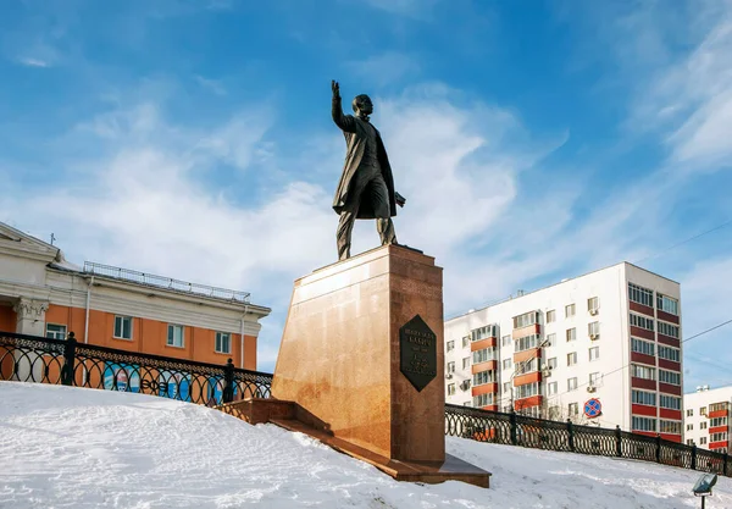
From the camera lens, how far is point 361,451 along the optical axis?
10484 mm

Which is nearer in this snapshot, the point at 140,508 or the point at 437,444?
the point at 140,508

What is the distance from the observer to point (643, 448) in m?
24.5

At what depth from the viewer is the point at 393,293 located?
11.1m

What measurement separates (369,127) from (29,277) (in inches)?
1092

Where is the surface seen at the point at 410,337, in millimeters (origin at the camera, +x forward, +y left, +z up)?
(11086, -539, -1005)

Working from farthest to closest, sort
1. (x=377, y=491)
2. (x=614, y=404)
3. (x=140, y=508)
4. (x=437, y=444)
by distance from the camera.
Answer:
(x=614, y=404), (x=437, y=444), (x=377, y=491), (x=140, y=508)

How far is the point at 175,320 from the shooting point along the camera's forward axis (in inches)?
1596

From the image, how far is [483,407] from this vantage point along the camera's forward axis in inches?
2675

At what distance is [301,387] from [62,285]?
28.0 m

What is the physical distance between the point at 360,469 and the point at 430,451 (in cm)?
141

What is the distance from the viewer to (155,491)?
7555 mm

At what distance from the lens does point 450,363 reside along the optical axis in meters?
72.1

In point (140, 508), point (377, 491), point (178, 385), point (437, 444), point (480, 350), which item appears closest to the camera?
point (140, 508)

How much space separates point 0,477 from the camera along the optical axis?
7.28 metres

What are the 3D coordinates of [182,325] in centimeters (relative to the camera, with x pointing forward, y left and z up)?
(4075, 817, -315)

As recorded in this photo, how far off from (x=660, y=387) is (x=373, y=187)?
51.3m

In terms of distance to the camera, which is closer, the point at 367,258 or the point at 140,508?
the point at 140,508

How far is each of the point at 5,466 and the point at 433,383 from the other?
5183mm

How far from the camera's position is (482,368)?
68500 mm

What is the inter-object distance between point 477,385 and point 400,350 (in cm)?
5923

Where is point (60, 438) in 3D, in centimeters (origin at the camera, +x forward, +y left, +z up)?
(882, 294, -177)

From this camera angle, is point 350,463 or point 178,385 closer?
point 350,463
